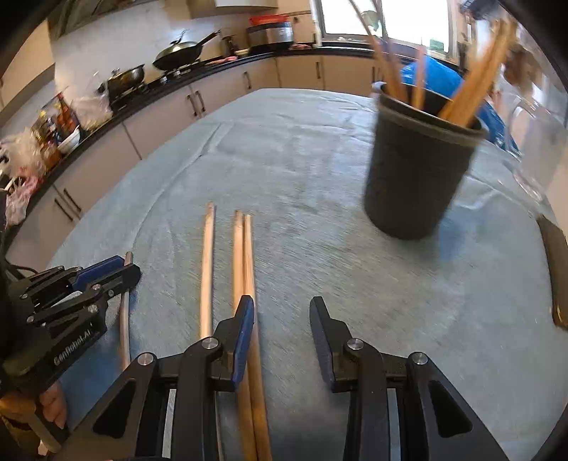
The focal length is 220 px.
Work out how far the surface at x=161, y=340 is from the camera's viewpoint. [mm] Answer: roughly 125 mm
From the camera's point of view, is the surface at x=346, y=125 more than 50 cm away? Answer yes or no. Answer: no
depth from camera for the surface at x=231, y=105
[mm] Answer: roughly 395 mm
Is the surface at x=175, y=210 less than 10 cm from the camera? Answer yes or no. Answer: no
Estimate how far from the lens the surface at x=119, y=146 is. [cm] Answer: roughly 66.1 cm
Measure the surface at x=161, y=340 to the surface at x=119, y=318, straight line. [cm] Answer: roughly 5.4 cm
